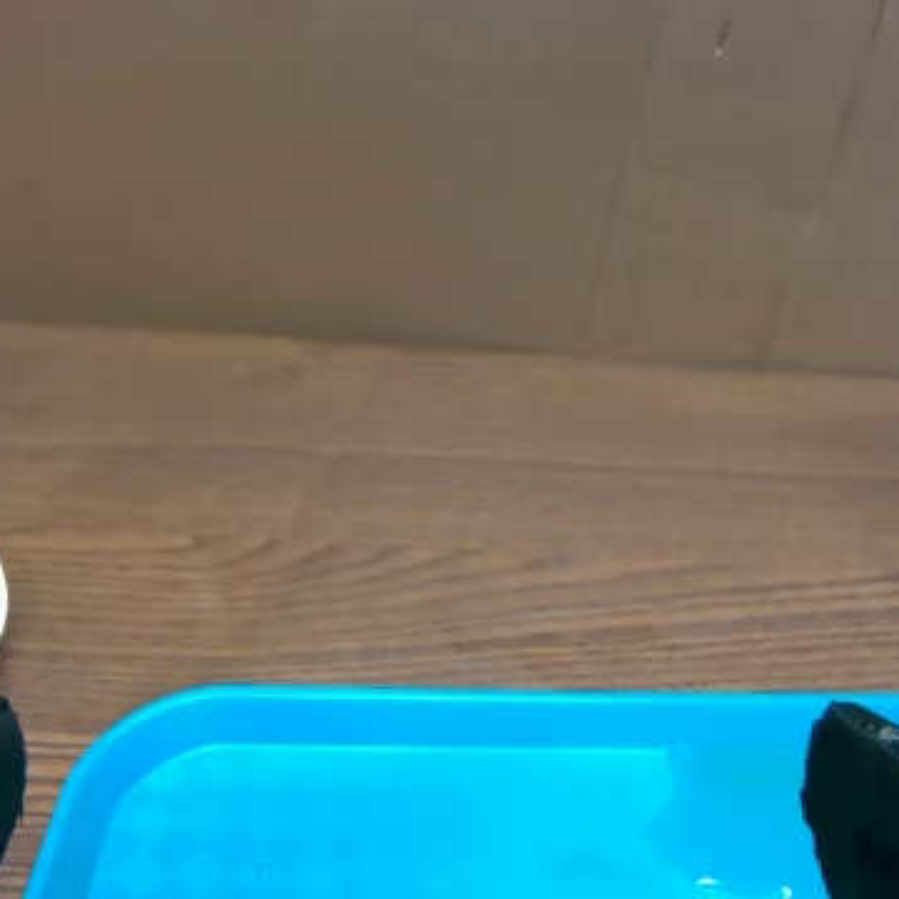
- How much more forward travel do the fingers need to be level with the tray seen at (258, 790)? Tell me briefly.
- 12.8 cm along the approach axis.
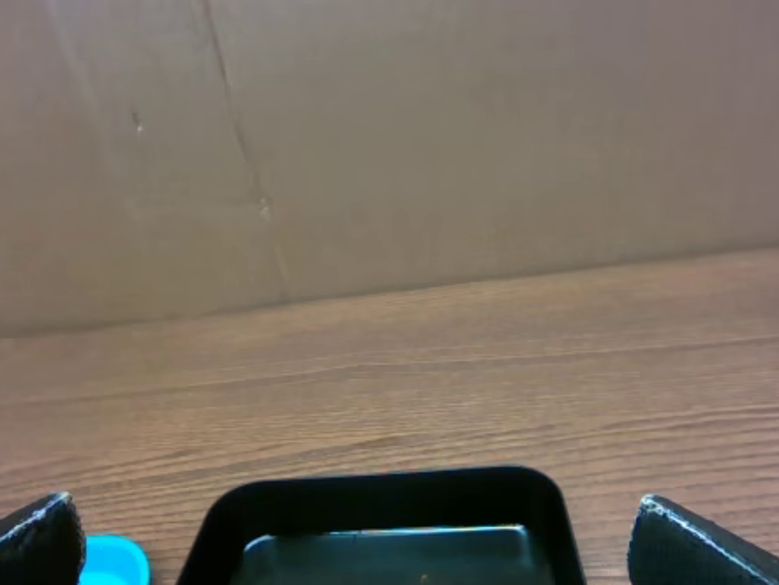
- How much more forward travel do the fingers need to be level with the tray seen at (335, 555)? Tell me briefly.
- 16.2 cm along the approach axis.
